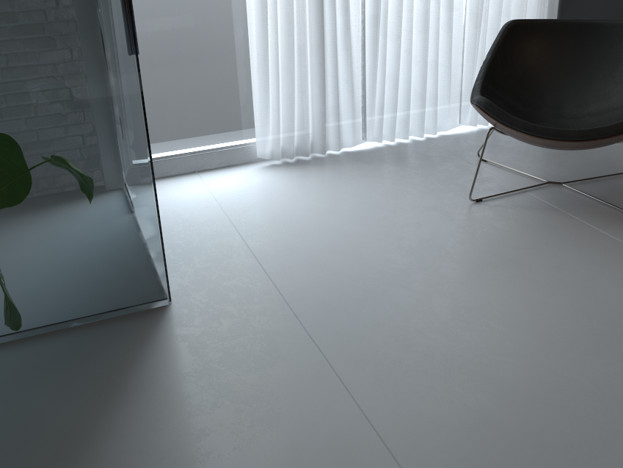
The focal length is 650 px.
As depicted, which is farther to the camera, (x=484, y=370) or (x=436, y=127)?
(x=436, y=127)

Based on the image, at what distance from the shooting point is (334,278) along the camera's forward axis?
231 cm

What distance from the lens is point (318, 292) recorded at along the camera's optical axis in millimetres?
2225

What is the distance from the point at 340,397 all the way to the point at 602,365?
73 centimetres

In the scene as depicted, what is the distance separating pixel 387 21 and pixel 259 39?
0.69 metres

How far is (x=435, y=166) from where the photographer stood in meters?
3.26

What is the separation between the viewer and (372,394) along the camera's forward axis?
5.77 feet

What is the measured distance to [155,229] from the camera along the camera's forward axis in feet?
6.77

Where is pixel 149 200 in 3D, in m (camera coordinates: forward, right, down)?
(2.02, -0.51, -0.11)

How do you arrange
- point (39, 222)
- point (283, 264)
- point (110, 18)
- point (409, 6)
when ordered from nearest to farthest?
point (110, 18)
point (39, 222)
point (283, 264)
point (409, 6)

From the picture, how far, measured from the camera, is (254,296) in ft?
7.27

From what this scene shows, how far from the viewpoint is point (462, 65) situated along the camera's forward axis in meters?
3.57

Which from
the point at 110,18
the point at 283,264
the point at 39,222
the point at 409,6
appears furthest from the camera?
the point at 409,6

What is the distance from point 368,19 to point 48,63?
76.5 inches

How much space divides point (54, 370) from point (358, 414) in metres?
0.89

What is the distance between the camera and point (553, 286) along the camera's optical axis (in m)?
2.21

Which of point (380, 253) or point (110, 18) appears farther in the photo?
point (380, 253)

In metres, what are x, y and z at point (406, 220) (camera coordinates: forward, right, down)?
(2.71, 0.39, -0.06)

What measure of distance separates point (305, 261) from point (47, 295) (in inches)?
35.5

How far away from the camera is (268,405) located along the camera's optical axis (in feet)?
5.69

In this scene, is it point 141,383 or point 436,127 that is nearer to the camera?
point 141,383

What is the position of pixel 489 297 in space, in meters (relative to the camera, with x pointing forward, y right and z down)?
(2.16, 0.58, 0.21)

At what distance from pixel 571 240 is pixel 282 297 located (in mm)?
1138
